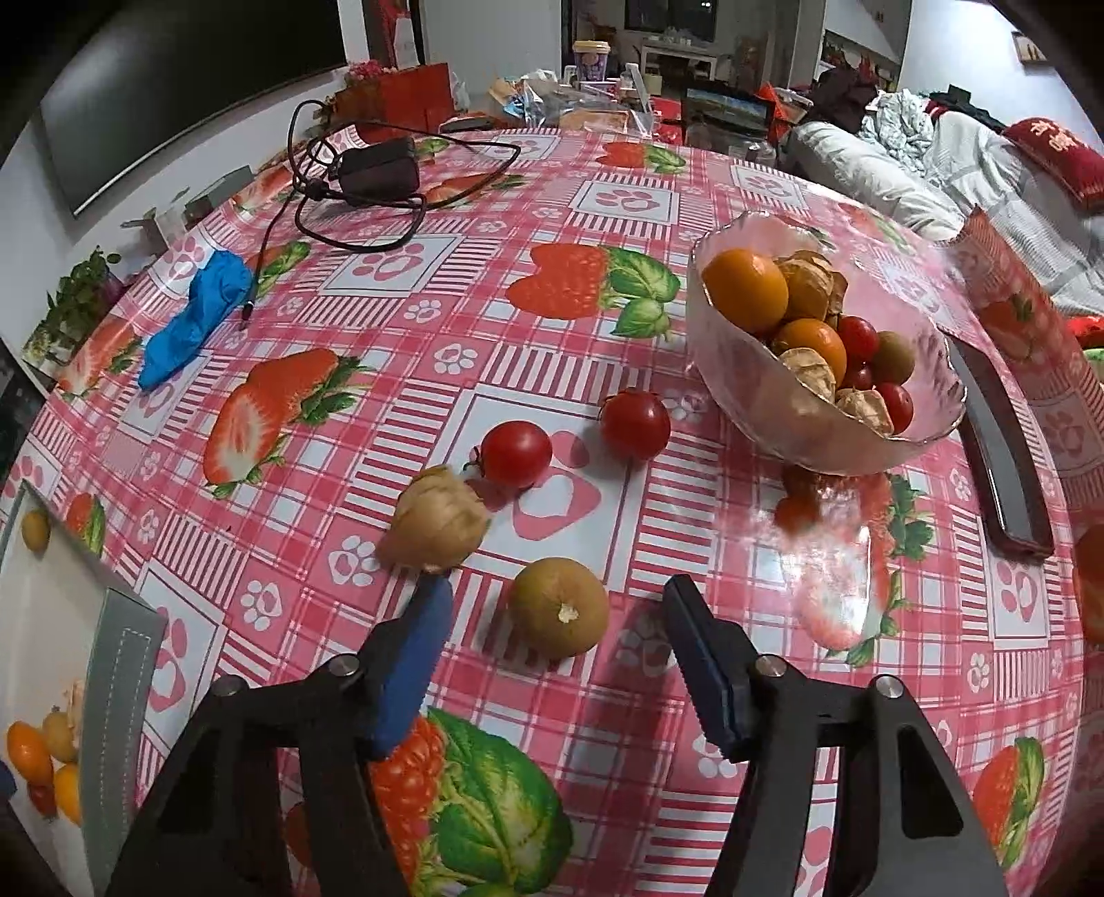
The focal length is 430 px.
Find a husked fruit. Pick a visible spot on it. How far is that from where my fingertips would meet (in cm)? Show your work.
Where the fingertips would meet: at (559, 589), depth ≈ 12.9 cm
Husked fruit: at (435, 528), depth ≈ 11.1 cm
Ahead = object depth − fingertip depth = 11.1 − 12.9 = -1.8 cm
Right of the fingertips ≈ -3.3 cm
Down from the fingertips ≈ -2.1 cm
Total distance = √(ahead² + right² + down²) = √((-1.8)² + (-3.3)² + (-2.1)²) = 4.3 cm
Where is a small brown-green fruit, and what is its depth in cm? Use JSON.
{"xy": [559, 608], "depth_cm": 9.8}
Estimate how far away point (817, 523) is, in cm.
13.3
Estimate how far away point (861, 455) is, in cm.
11.4
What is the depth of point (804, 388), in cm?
10.2
